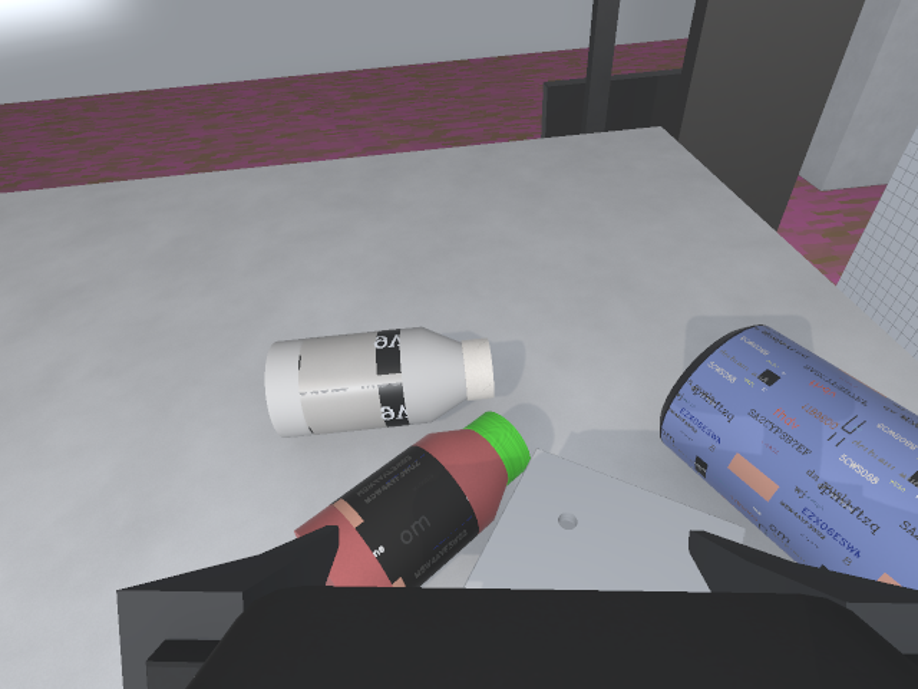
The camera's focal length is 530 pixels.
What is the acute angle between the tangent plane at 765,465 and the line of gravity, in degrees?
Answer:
26
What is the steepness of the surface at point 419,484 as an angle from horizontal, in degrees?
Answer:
10
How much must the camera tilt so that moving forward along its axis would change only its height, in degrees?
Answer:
48
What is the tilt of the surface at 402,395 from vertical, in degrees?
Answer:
24
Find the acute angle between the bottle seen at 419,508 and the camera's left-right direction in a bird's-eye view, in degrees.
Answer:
42
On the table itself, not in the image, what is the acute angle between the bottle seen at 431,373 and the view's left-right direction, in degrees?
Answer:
5
